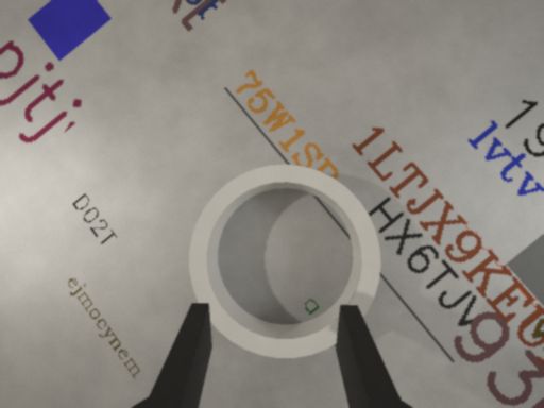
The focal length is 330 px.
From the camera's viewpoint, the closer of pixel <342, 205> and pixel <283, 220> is pixel <342, 205>.
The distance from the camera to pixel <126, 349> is 184 mm.
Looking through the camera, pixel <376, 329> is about 176 mm away.
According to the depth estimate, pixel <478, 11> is 186 mm from the camera.
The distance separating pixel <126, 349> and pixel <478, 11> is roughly 278 mm.
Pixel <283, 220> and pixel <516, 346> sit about 139 mm from each other.
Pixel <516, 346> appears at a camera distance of 170 mm.
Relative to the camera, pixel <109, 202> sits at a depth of 192 mm.
